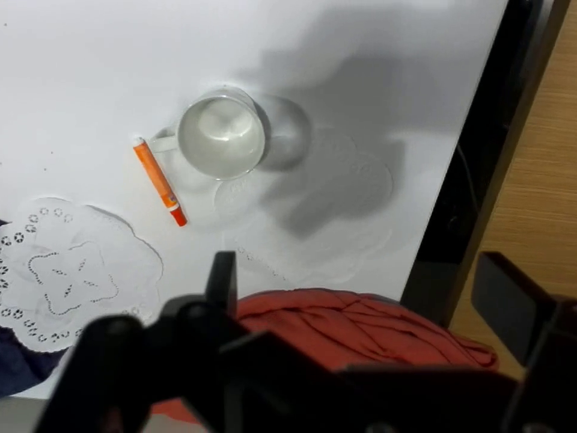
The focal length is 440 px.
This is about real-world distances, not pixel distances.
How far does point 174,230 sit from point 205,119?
17.2 cm

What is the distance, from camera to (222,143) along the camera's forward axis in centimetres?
54.3

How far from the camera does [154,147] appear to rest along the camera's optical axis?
55.5 cm

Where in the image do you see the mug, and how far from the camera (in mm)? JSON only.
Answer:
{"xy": [222, 135], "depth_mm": 546}

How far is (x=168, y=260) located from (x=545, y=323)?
0.58 metres

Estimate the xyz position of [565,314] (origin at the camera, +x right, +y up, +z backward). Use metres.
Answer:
(0.072, -0.026, -0.118)

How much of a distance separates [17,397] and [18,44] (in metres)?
0.61

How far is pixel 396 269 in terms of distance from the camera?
0.68m

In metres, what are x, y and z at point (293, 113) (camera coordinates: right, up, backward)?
(0.005, 0.128, -0.552)

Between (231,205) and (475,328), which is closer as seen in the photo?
(231,205)

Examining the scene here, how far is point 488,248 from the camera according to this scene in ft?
2.21

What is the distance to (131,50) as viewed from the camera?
500 mm

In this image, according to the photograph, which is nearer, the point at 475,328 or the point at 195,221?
the point at 195,221

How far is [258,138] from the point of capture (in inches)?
19.26

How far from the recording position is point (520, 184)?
625 mm

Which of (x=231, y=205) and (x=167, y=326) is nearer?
(x=167, y=326)

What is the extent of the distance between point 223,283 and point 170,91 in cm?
44.7

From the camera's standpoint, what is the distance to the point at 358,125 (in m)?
0.57
